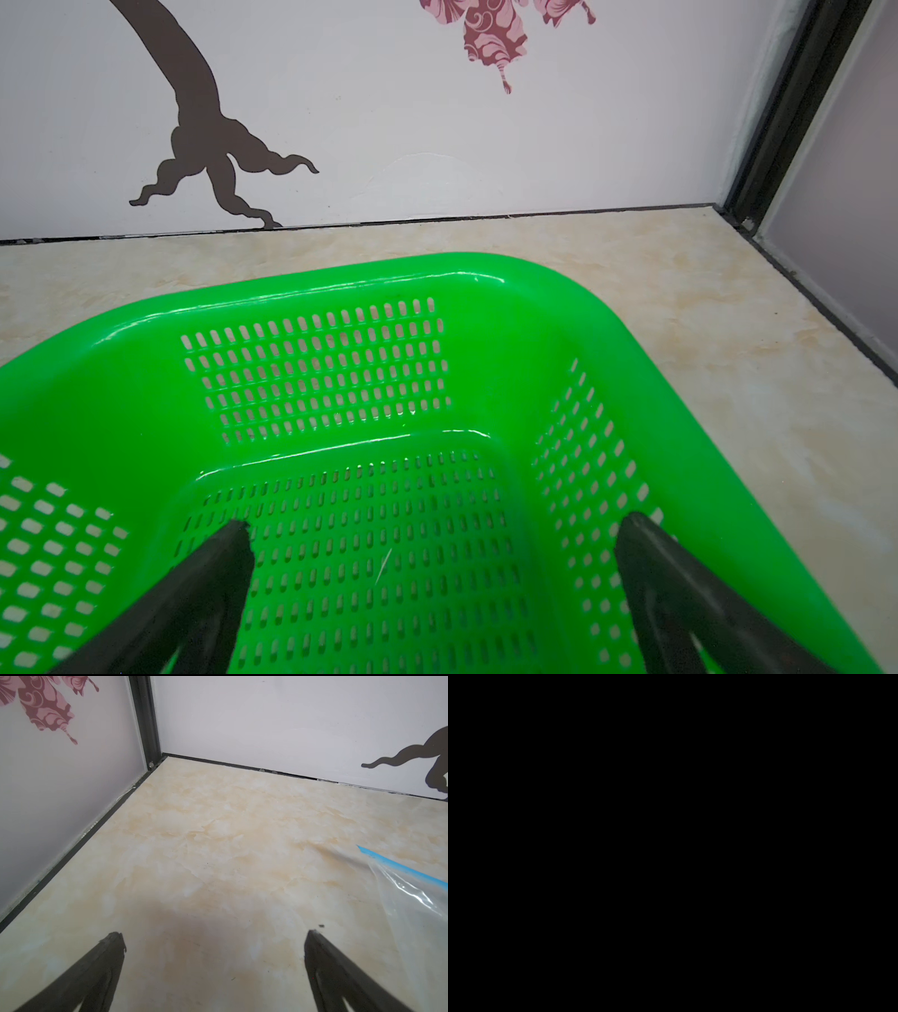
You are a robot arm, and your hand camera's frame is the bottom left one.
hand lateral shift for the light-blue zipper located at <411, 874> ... Right: 25.1 cm.
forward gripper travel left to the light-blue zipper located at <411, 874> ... 12.4 cm.
